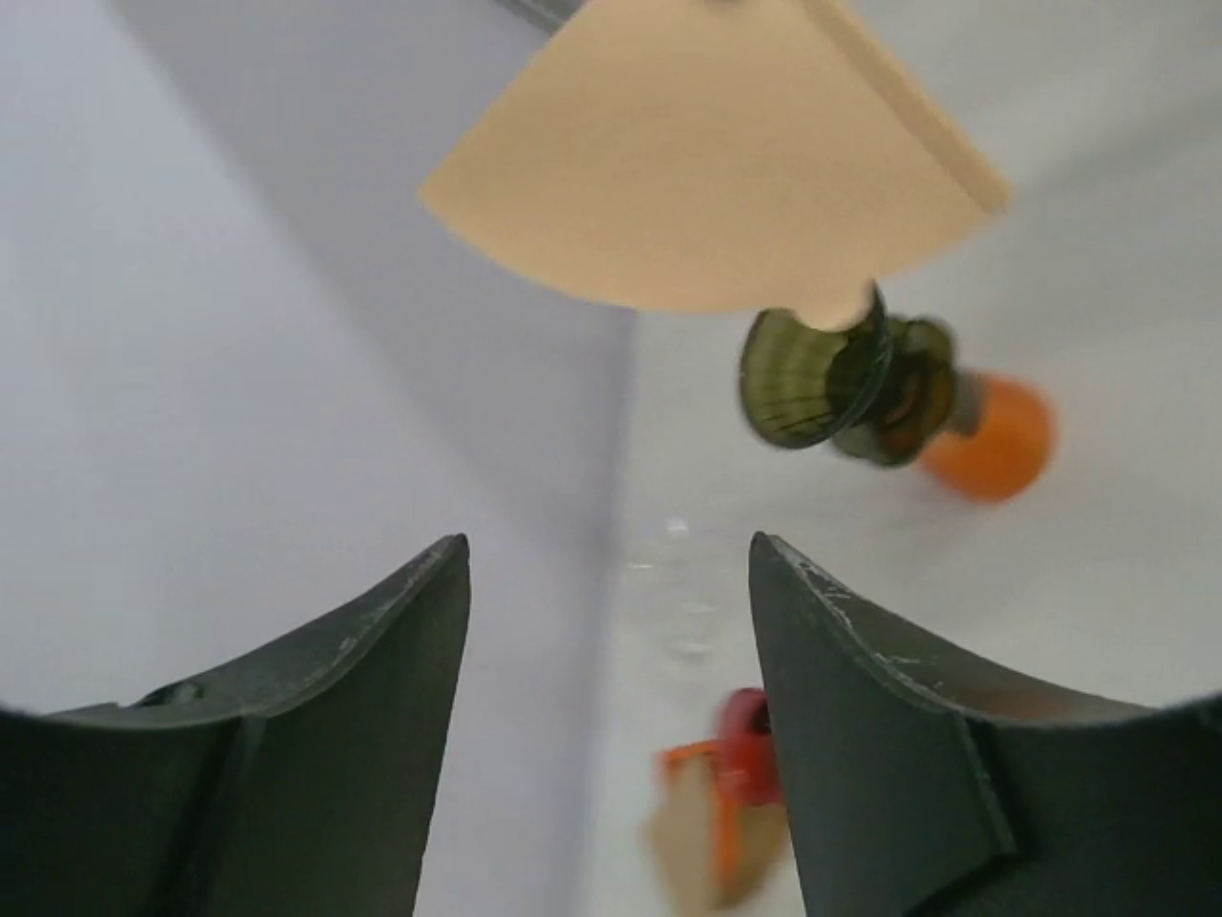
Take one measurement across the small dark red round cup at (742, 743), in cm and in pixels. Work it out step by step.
Real size ~ 7.3 cm
Edges: (734, 692), (753, 805)
Apparent size = sqrt((753 - 734)**2 + (805 - 692)**2) = 115 px
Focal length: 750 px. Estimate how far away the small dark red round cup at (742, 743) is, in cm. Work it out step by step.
Depth = focal length * real size / apparent size = 750 * 7.3 / 115 = 47.6 cm
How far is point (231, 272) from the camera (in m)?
0.696
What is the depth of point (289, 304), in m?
0.723
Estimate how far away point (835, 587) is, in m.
0.116
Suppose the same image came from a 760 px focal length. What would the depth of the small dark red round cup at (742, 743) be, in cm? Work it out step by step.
Depth = focal length * real size / apparent size = 760 * 7.3 / 115 = 48.2 cm
